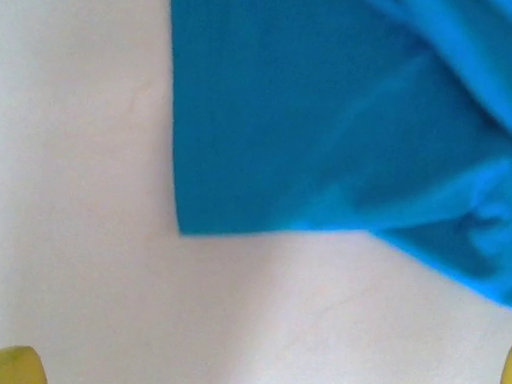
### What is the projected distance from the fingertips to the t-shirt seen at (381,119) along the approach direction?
0.171 meters

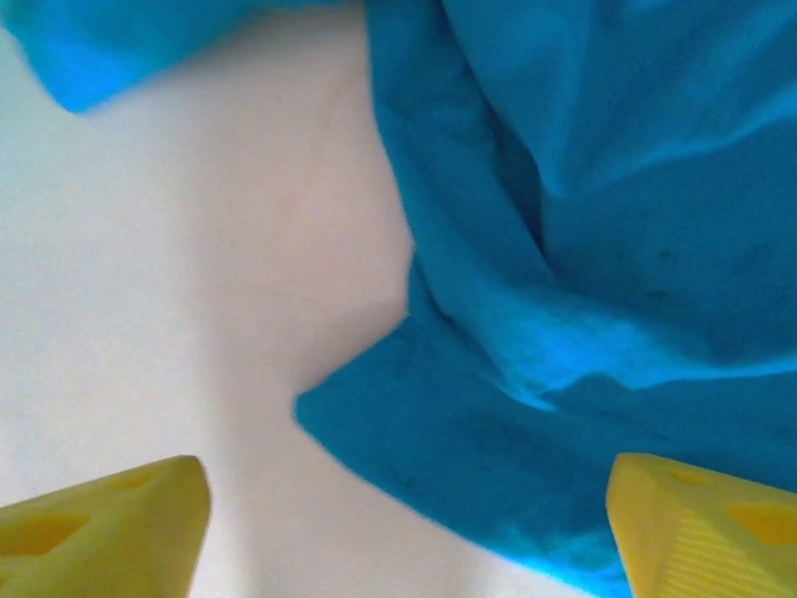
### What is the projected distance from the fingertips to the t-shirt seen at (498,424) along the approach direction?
0.086 meters

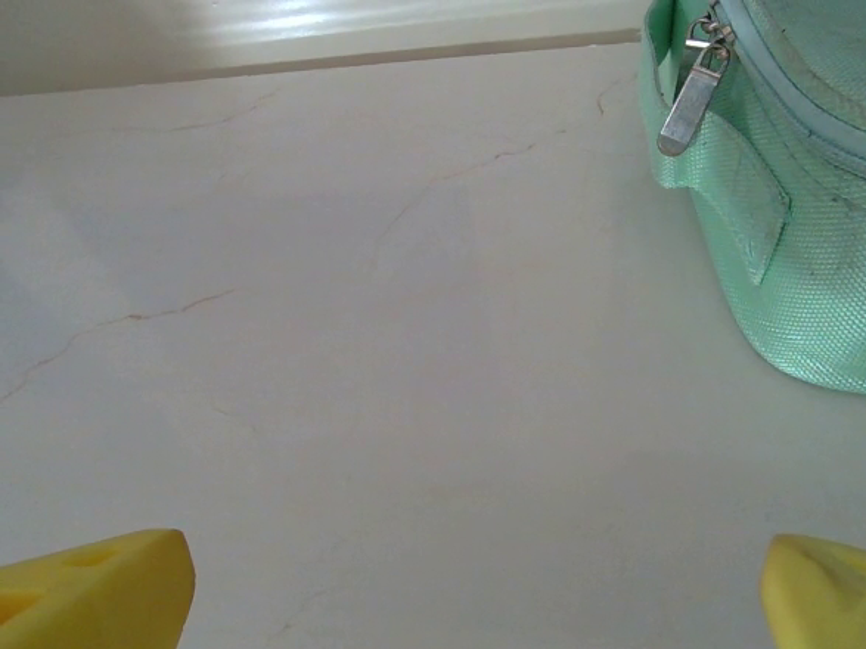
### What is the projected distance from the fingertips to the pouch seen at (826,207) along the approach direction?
0.079 meters

